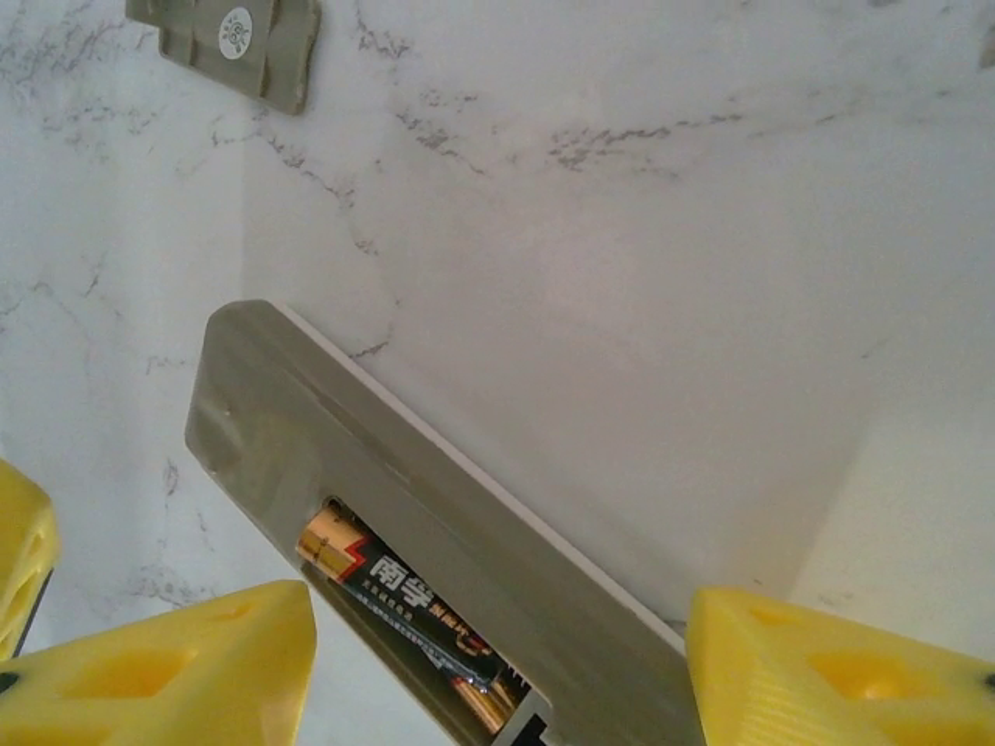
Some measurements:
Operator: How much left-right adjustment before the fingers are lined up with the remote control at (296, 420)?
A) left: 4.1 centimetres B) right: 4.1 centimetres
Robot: A
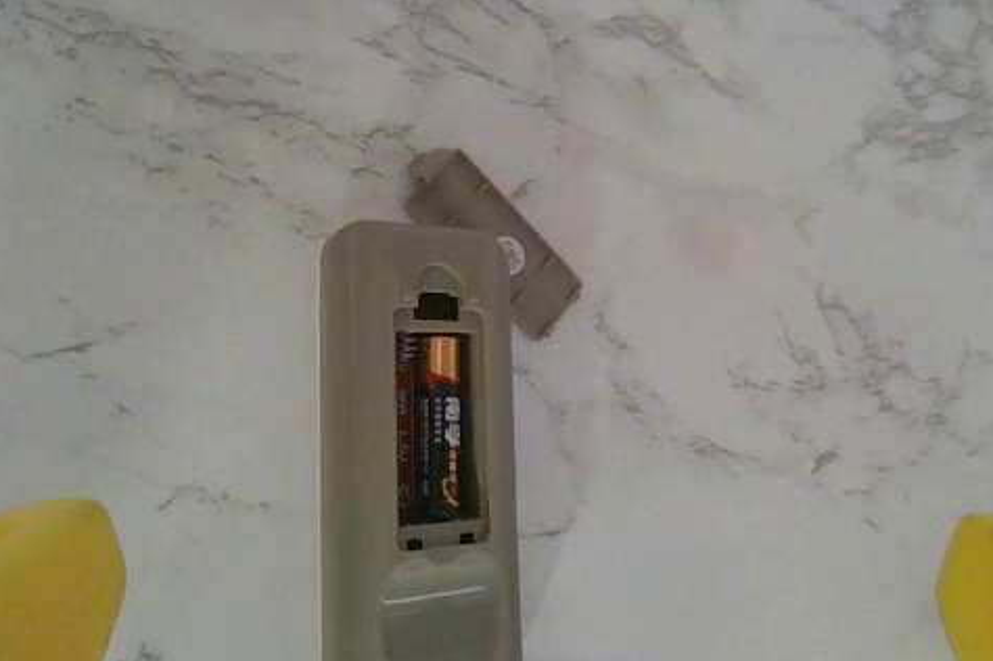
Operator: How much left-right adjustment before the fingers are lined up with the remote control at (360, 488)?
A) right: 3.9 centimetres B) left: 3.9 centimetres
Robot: B
